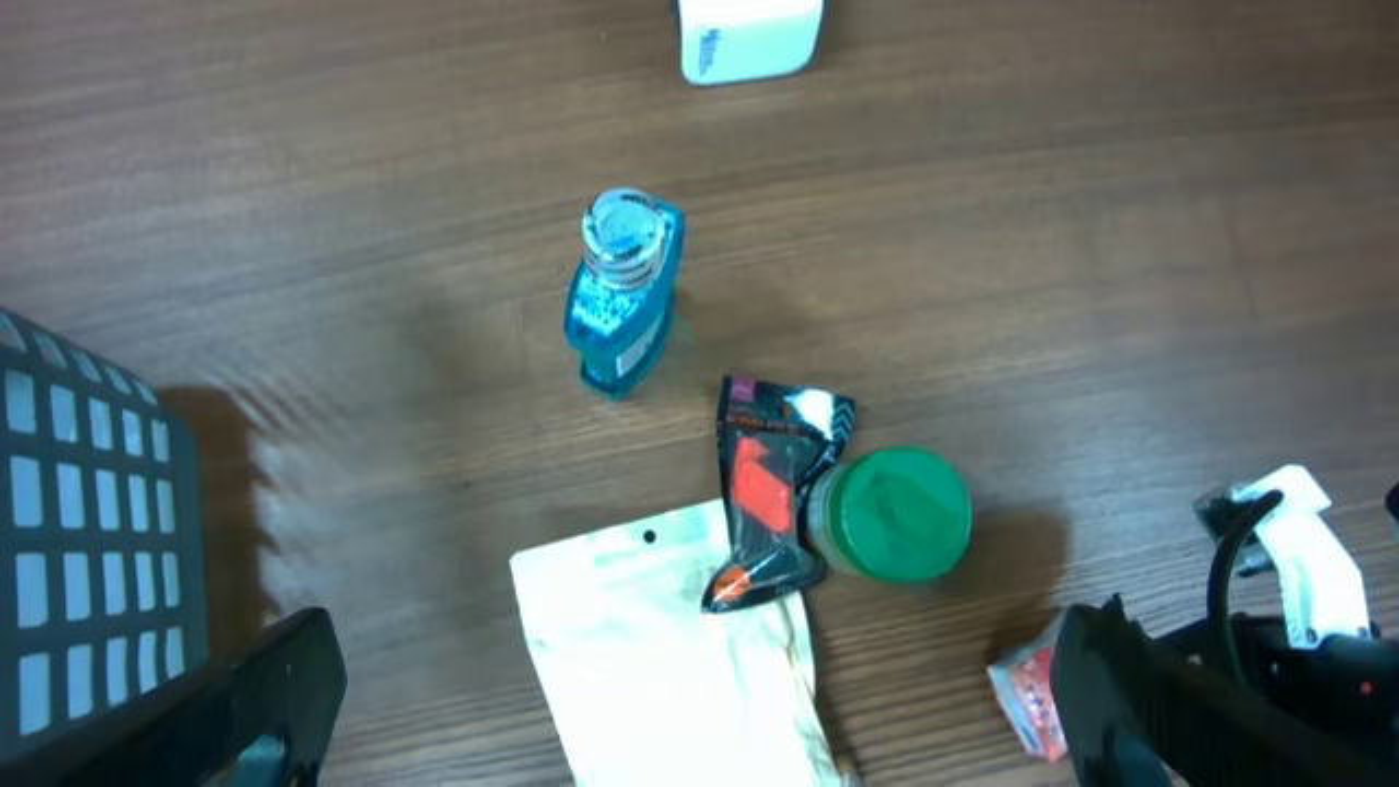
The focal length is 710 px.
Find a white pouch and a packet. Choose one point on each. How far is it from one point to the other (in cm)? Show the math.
White pouch: at (678, 685), depth ≈ 37.0 cm
Packet: at (783, 425), depth ≈ 41.0 cm
Difference in the image plane ≈ 14.7 cm
Depth difference = 41.0 - 37.0 = 4.0 cm
Total distance = √(difference in the image plane² + depth difference²) = √(14.7² + 4.0²) = 15.2 cm
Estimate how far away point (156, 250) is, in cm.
43.1
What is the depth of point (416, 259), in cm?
44.0
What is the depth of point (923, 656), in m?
0.41
